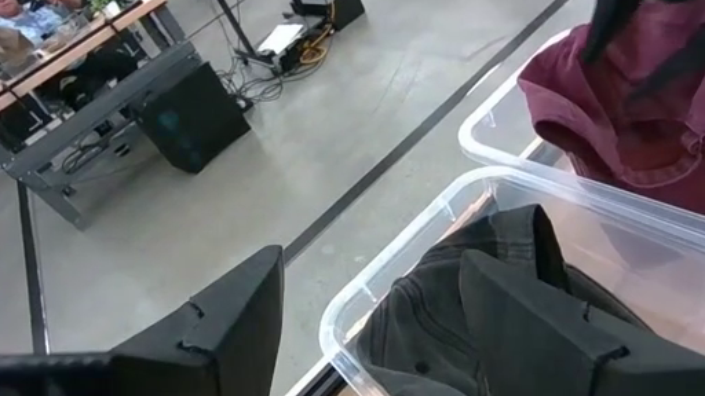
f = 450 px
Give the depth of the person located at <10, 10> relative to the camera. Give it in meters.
Around 2.620 meters.
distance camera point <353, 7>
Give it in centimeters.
Roughly 322.8 centimeters from the viewpoint.
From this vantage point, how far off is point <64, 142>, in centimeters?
Depth: 241.6 centimeters.
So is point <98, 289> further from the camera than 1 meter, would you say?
yes
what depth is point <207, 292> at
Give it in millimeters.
Point <207, 292> sits about 78 millimeters away.
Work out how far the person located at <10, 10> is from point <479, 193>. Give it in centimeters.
roughly 337.0 centimeters
